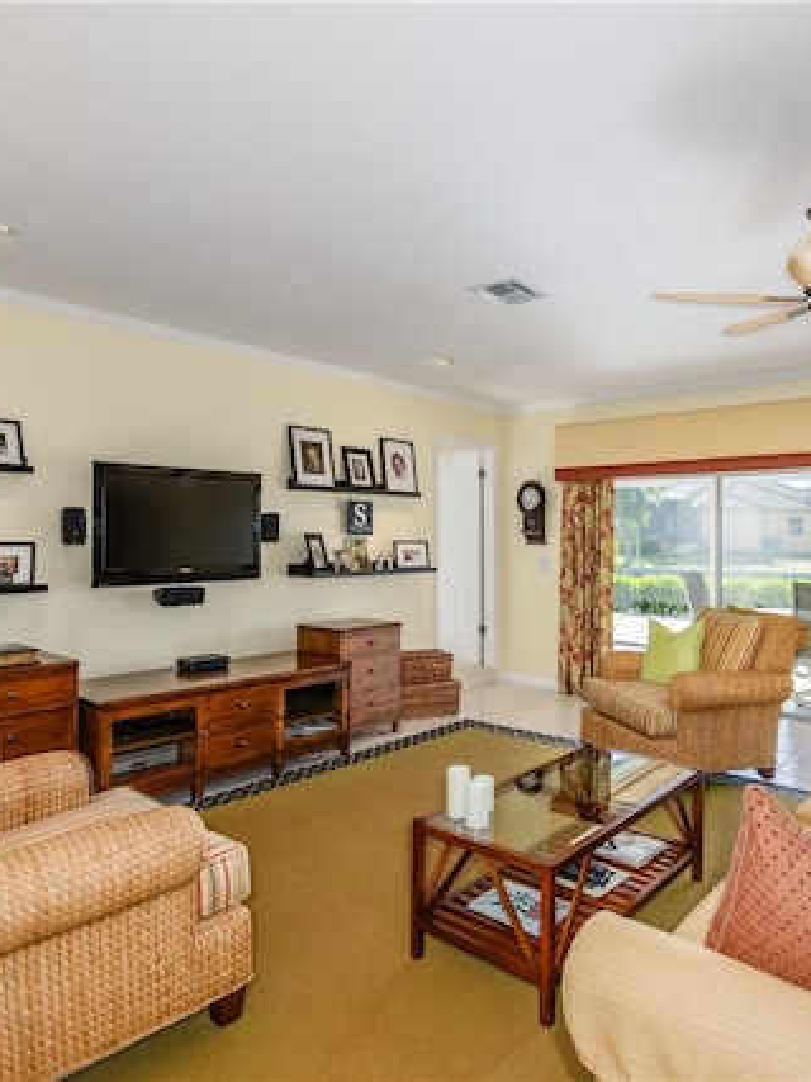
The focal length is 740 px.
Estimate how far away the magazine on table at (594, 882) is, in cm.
253.7
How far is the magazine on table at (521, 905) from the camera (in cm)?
245.3
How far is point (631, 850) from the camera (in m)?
2.790
